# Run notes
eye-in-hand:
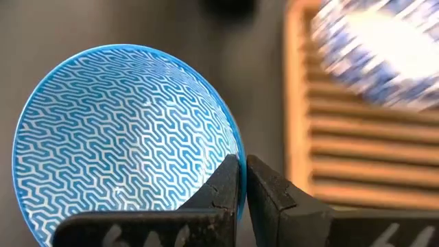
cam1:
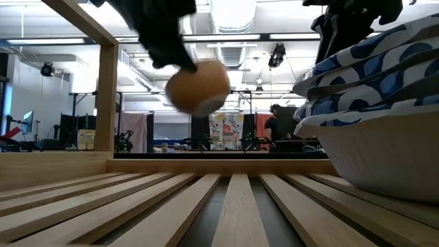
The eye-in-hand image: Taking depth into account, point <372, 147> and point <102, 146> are 28 cm apart.
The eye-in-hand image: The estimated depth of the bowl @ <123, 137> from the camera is 14 cm.
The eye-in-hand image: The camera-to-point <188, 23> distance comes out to 33 cm.
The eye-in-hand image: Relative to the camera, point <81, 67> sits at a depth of 12 cm.
